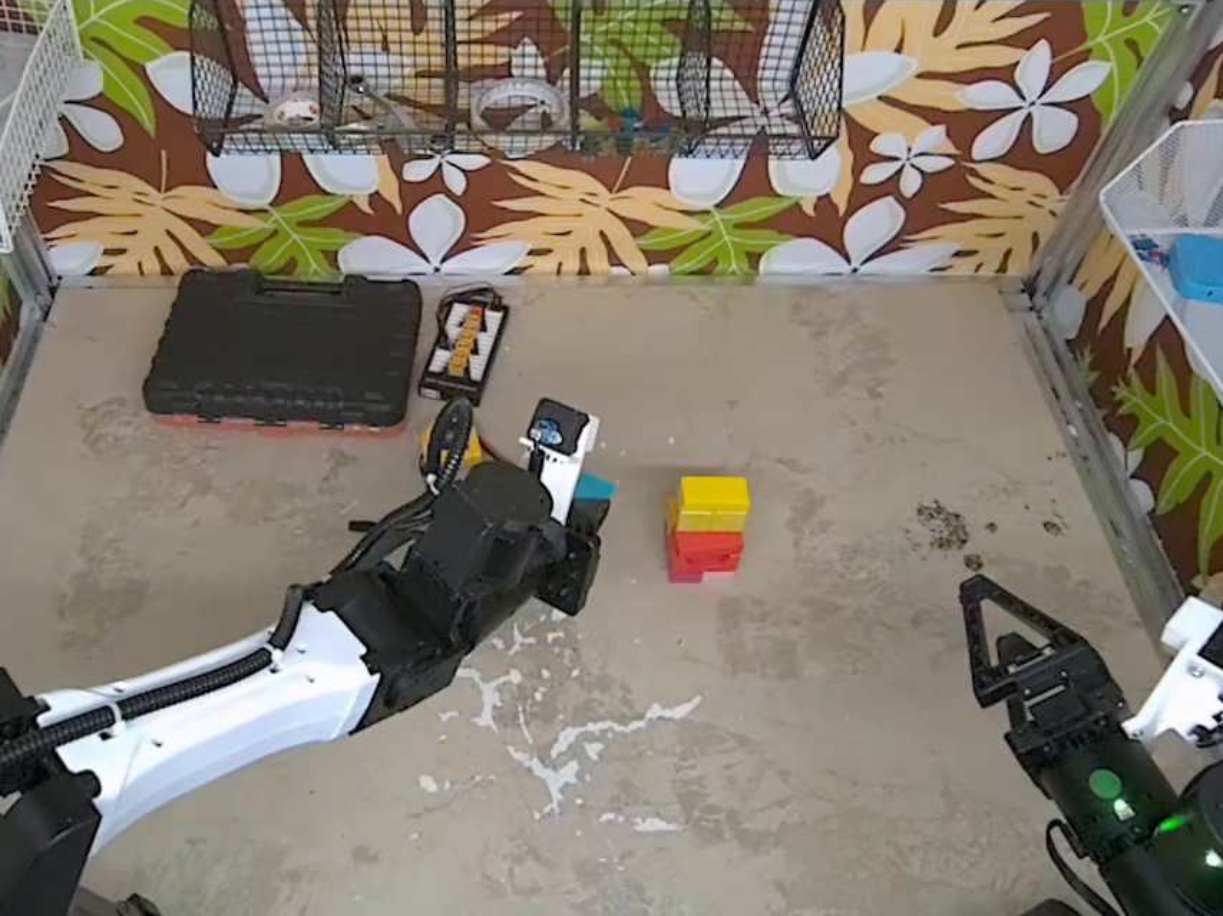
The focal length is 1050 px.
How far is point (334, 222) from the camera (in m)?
1.208
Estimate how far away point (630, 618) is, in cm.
96.6
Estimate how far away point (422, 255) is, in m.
1.243
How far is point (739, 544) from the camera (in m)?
0.953
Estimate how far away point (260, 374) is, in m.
1.080
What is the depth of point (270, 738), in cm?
53.8
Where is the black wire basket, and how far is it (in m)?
(453, 36), 0.987 m
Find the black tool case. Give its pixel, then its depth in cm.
(253, 351), 110.5 cm
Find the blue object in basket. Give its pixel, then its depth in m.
(1205, 265), 0.878 m
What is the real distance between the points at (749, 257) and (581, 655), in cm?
55.5
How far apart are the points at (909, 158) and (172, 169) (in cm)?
79.8
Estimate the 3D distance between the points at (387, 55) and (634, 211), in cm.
34.2
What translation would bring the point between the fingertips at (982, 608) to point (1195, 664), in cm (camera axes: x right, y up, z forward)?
7.7, -1.3, -8.5
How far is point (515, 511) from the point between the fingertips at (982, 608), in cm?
30.9
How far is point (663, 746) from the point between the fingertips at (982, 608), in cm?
32.3
